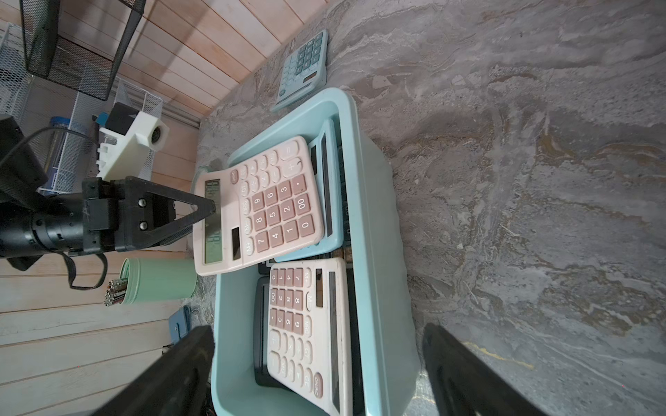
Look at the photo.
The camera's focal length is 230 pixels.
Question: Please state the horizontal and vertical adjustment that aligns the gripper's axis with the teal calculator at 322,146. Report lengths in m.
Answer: To line the gripper up with the teal calculator at 322,146 in its own frame, it should move 0.001 metres to the right and 0.032 metres up.

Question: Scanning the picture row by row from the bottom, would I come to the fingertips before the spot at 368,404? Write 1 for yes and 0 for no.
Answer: 0.

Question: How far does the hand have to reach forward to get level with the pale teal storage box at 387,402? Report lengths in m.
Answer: About 0.022 metres along the axis.

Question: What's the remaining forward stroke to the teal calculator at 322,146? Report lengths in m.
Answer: About 0.174 metres along the axis.

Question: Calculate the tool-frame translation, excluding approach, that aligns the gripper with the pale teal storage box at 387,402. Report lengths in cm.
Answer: You'd move 4.5 centimetres to the right and 9.1 centimetres down.

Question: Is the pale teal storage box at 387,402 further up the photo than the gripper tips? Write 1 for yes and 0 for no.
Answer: 0.

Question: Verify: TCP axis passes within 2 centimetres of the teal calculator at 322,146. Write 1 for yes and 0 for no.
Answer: 0

